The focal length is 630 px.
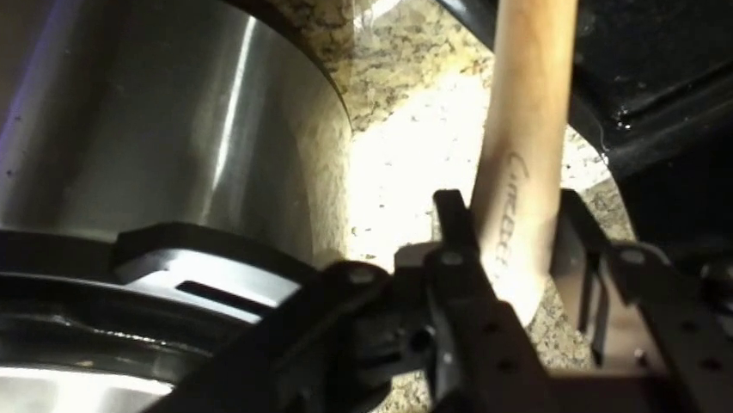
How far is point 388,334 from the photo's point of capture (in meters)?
0.12

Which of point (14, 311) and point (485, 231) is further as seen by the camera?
point (14, 311)

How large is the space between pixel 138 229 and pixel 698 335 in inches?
6.33

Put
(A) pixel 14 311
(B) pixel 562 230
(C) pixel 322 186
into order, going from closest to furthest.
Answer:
(B) pixel 562 230 < (A) pixel 14 311 < (C) pixel 322 186

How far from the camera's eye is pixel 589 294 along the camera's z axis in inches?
5.39

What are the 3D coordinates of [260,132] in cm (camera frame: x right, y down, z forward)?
(-4.5, -3.2, 27.2)

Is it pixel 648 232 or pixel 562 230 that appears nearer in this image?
pixel 562 230

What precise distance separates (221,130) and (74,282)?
86 millimetres

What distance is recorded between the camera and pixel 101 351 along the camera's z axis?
209 mm

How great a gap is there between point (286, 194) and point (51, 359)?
107 millimetres

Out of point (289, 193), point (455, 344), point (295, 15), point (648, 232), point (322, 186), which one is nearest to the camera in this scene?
point (455, 344)

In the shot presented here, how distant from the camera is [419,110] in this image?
41.1cm

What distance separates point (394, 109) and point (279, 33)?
123 mm

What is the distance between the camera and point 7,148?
0.22 m

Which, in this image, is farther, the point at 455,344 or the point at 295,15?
the point at 295,15

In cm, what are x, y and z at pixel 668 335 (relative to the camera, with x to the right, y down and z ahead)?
(4.6, 2.0, 9.5)

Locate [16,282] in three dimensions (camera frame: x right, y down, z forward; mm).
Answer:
(-107, 23, 200)

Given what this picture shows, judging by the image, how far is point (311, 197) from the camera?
287 mm

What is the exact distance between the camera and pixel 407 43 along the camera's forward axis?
364 mm

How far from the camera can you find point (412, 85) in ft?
1.29

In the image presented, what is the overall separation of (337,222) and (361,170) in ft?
0.52

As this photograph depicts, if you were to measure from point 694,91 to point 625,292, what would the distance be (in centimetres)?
24.3

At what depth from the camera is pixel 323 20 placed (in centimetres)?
35.1
